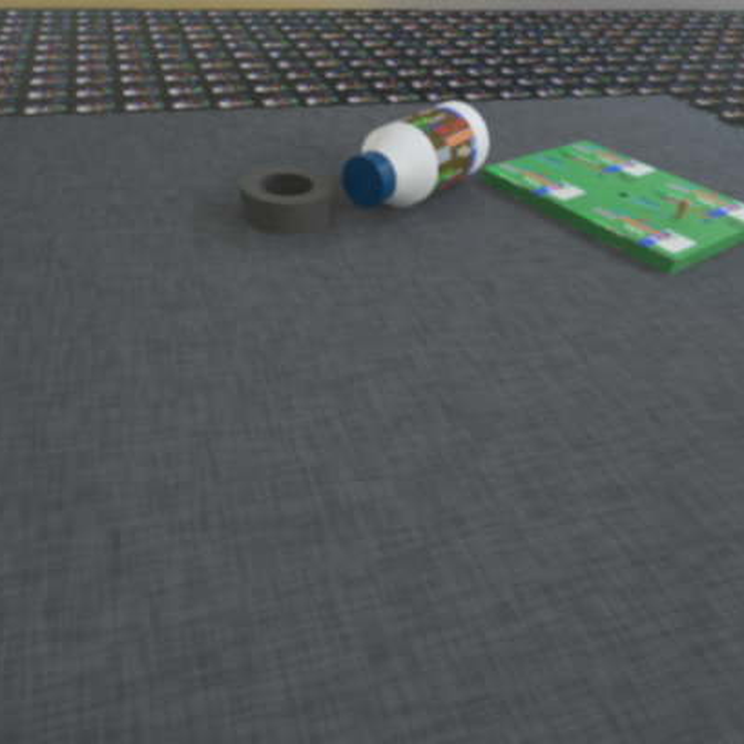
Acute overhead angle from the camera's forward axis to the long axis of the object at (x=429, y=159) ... 33°
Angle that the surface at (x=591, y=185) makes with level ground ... 0°
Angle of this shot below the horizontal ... 38°
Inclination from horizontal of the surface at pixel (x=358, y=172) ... 90°
